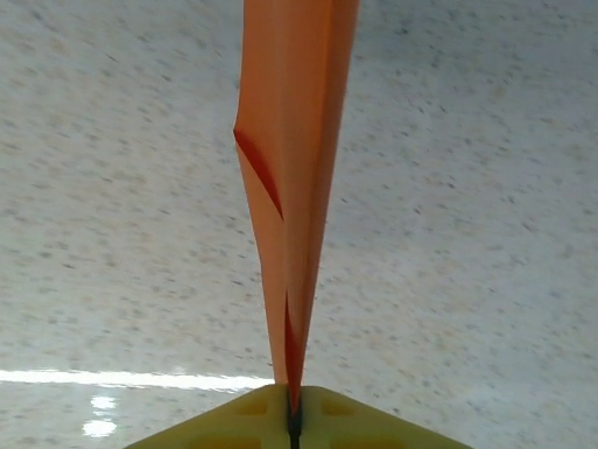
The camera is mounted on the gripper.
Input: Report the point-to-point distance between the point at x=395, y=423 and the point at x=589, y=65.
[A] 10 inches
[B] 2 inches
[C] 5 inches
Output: A
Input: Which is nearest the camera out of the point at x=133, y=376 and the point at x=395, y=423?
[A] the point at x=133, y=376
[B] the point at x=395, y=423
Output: B
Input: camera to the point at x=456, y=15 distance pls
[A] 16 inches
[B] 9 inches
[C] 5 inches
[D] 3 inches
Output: B
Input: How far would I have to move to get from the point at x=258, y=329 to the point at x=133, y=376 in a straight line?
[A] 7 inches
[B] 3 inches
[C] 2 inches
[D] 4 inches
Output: B
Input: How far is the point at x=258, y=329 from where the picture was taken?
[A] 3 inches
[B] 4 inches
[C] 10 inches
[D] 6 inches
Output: C
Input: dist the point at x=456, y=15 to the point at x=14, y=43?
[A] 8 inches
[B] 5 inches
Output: A
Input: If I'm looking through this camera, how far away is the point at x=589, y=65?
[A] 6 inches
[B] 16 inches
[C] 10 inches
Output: C
